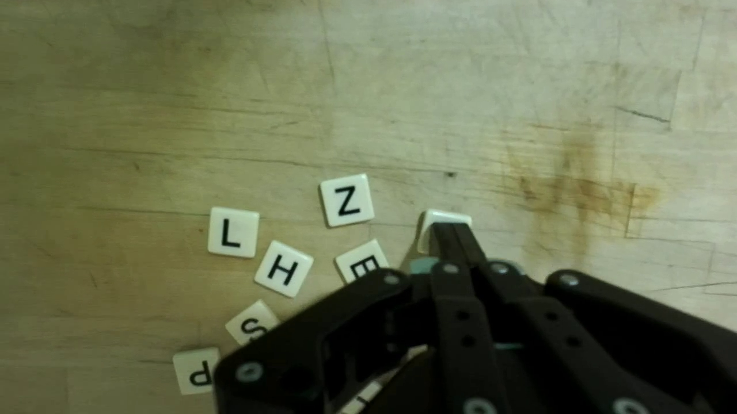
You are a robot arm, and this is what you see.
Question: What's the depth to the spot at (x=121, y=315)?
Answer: Approximately 18 cm.

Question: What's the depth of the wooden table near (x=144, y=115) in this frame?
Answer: I'd estimate 16 cm.

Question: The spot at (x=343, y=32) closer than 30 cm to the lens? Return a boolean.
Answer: True

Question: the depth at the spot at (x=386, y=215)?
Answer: It's roughly 17 cm from the lens.

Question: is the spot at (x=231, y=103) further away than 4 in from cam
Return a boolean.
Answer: True

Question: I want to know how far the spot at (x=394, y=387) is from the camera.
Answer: 8 cm from the camera.

